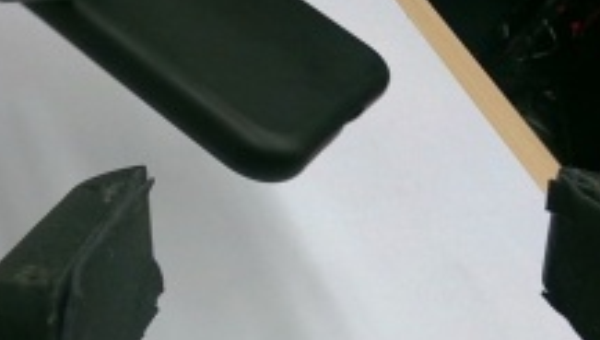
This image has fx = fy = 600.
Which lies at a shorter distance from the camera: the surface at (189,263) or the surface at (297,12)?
The surface at (297,12).

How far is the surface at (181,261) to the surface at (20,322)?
About 19.0 cm.

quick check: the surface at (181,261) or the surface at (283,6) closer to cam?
The surface at (283,6).

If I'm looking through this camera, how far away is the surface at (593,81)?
About 178.7 cm.

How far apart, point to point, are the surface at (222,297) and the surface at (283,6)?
About 13.1 cm.

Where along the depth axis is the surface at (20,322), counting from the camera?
About 6.4 cm.

